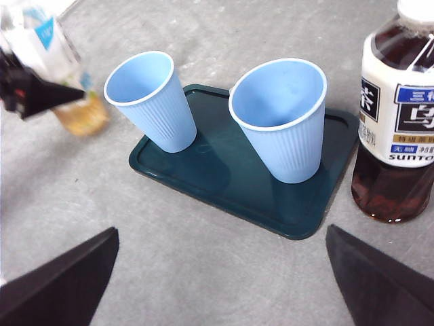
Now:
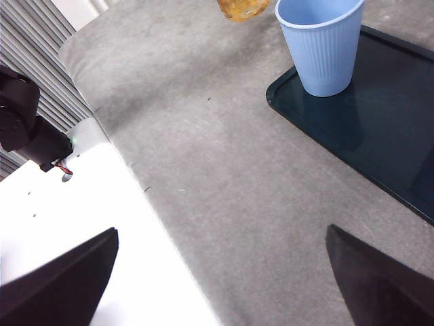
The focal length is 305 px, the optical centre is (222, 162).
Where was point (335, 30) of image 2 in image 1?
[158, 99]
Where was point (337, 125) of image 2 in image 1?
[195, 174]
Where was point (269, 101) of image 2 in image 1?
[134, 167]
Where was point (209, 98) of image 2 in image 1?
[76, 180]
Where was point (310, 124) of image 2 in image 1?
[173, 179]
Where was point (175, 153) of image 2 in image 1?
[51, 246]
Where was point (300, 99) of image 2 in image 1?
[161, 158]
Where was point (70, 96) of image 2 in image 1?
out of view
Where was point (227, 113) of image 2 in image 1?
[97, 189]
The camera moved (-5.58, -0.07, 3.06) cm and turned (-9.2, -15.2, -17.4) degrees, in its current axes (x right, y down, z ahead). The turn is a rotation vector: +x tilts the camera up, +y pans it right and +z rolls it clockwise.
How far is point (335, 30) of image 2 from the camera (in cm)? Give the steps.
Same point in image 1: (158, 99)
Lens distortion: small
Without the rotation = (158, 99) rotated by (9.2, 15.2, 17.4) degrees = (268, 42)
Disparity in x = 268 − 335 = -67 px
Pixels from centre = 268 − 222 = 46 px
Depth = (focal length × move right − pixels from centre × move ahead) ÷ disparity = (305 × (-5.58) − 46 × 3.06) ÷ (-67) = (-1701.9 − 140.76) ÷ (-67) = -1842.66 ÷ (-67) = 27.5 cm
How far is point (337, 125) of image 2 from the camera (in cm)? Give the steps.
Same point in image 1: (195, 174)
Lens distortion: small
Without the rotation = (195, 174) rotated by (9.2, 15.2, 17.4) degrees = (281, 129)
Disparity in x = 281 − 337 = -56 px
Pixels from centre = 281 − 222 = 59 px
Depth = (focal length × move right − pixels from centre × move ahead) ÷ disparity = (305 × (-5.58) − 59 × 3.06) ÷ (-56) = (-1701.9 − 180.54) ÷ (-56) = -1882.44 ÷ (-56) = 33.6 cm
